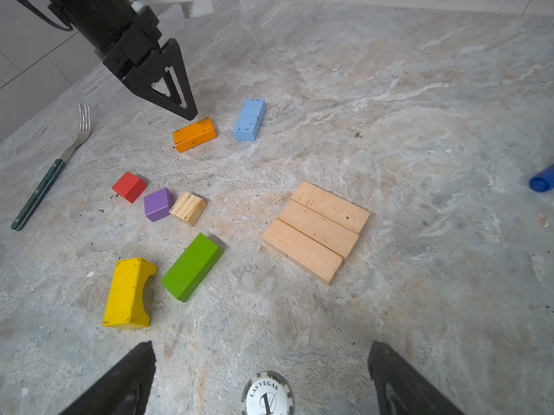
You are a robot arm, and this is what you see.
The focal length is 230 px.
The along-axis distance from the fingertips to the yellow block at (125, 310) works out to 9.5 centimetres.
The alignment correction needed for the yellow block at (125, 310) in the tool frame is 11.9 centimetres to the left and 7.2 centimetres down.
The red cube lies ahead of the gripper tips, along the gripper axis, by 23.0 centimetres.
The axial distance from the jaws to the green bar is 12.0 centimetres.
